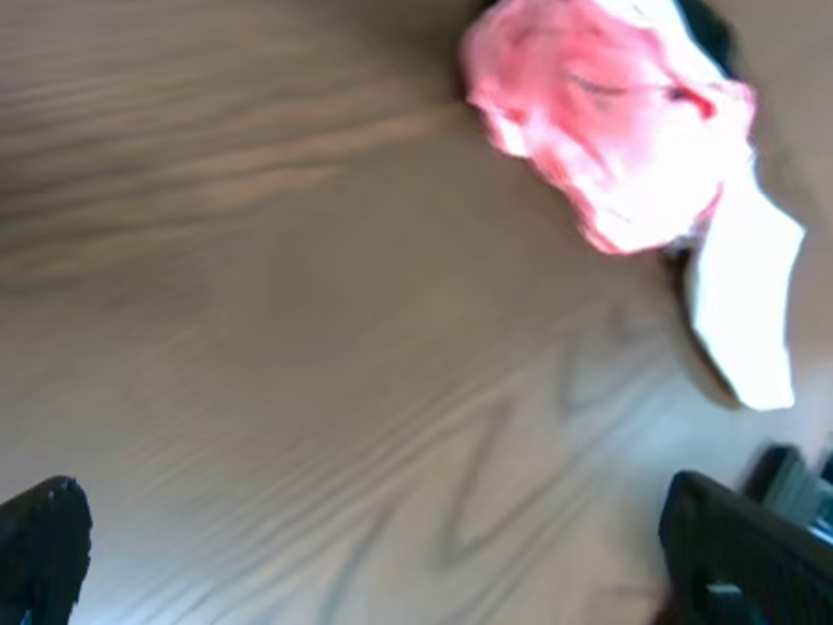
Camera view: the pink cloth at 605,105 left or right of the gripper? Horizontally, the pink cloth at 605,105 is offset from the gripper to the right.
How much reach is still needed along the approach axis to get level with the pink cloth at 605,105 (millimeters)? The gripper's remaining advance to be level with the pink cloth at 605,105 is 378 millimeters.
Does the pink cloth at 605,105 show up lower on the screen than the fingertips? No.
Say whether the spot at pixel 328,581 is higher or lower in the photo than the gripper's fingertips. In the photo, the spot at pixel 328,581 appears lower than the gripper's fingertips.
